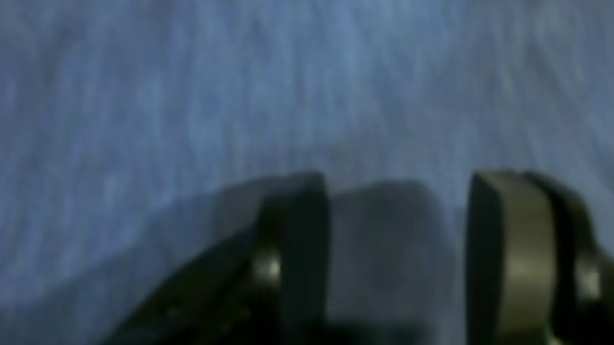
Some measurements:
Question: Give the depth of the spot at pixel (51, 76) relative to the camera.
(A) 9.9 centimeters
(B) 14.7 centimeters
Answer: B

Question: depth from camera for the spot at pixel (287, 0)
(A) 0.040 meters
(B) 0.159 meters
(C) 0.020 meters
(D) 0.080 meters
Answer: B

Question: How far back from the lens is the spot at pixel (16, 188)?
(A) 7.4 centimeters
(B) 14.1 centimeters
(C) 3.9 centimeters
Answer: B

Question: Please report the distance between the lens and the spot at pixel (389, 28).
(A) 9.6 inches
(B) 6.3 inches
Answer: B

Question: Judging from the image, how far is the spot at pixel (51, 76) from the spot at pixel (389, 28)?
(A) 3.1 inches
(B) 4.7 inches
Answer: A

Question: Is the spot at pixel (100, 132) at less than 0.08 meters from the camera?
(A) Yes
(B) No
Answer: B

